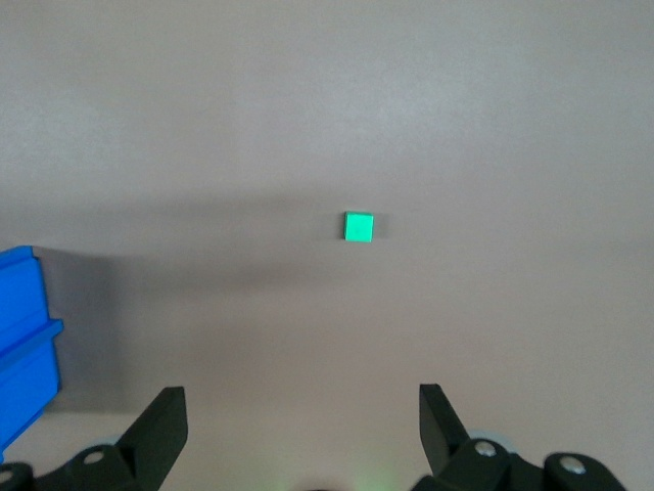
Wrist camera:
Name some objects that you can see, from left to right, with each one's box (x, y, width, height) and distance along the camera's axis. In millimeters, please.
blue plastic bin: [0, 247, 63, 216], 550 mm
green cube: [344, 212, 30, 30], 535 mm

